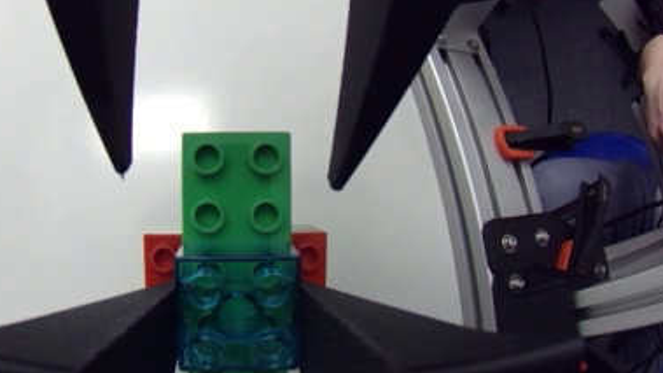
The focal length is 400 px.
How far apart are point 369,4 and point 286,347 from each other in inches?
3.88

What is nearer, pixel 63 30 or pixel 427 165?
pixel 63 30

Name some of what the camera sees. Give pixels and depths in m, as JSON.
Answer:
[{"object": "green brick", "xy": [235, 186], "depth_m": 0.114}]

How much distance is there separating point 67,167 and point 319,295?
0.773 feet

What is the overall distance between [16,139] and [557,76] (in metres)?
2.073

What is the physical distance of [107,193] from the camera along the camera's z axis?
23.9cm

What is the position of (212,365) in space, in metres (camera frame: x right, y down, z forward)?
(-0.029, 0.047, 0.093)

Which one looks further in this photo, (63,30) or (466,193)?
(466,193)

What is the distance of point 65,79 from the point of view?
25.7 cm

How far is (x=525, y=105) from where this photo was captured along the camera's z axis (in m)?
1.514

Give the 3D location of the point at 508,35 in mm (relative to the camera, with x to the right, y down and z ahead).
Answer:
(877, -687, 1671)

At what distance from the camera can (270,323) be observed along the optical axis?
3.97 inches

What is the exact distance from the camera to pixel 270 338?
0.096 meters

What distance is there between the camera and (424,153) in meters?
0.330

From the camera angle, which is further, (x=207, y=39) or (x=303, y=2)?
(x=303, y=2)

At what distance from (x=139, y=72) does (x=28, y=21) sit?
5.41 inches

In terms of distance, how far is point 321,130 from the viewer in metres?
0.307

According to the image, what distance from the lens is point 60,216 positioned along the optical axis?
0.729 ft
